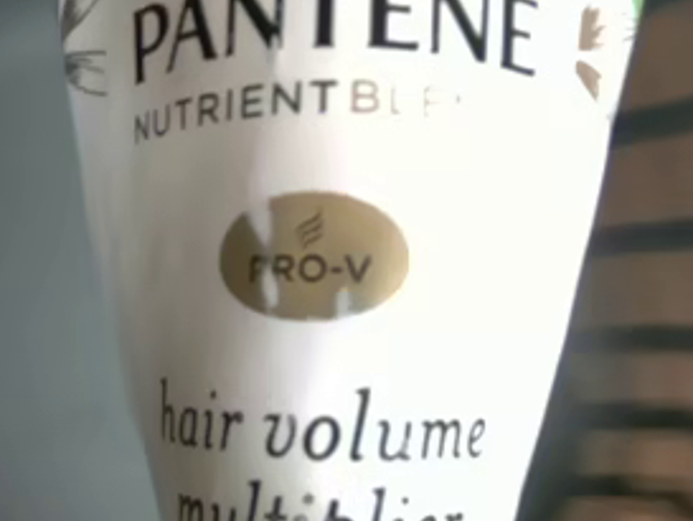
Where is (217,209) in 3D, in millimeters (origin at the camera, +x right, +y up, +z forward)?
(-10, 4, 61)

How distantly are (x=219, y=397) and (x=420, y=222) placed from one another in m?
0.02

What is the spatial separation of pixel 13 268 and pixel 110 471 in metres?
0.08

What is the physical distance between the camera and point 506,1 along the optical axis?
63 mm

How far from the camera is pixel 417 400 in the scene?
0.197 ft

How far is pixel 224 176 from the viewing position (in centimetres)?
6.1

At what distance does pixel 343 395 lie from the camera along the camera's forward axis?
0.06 meters

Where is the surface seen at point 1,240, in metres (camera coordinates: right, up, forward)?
(-0.114, 0.007, 0.266)

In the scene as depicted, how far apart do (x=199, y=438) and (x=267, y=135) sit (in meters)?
0.02

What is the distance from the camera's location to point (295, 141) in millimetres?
59

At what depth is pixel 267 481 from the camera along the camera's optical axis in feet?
0.20

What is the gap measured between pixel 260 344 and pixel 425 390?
0.01m

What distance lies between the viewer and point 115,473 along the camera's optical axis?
0.28 meters

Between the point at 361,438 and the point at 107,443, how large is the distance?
0.24 meters

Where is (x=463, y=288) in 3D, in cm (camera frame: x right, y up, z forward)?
(0.9, -0.2, 6.1)

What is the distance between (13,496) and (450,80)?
10.06 inches

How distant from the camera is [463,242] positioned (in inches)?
2.42

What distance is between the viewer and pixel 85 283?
10.90 inches
